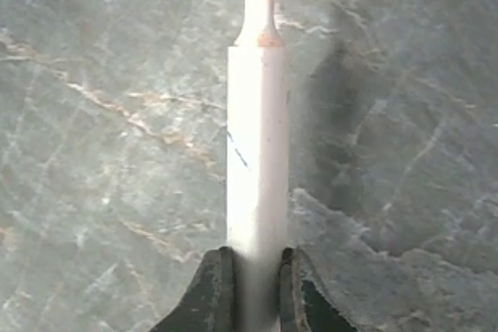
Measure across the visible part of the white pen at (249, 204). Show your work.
True size ~ 1.2 cm
Opposite edges: (228, 204), (287, 204)
Apparent size = 287 - 228 = 59 px
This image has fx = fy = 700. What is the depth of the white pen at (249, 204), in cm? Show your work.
Depth = focal length * true size / apparent size = 700 * 1.2 / 59 = 14.2 cm
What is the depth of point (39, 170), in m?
0.193
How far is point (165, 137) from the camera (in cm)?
18.2
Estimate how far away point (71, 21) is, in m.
0.187
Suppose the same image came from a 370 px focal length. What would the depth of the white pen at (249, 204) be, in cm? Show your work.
Depth = focal length * true size / apparent size = 370 * 1.2 / 59 = 7.5 cm
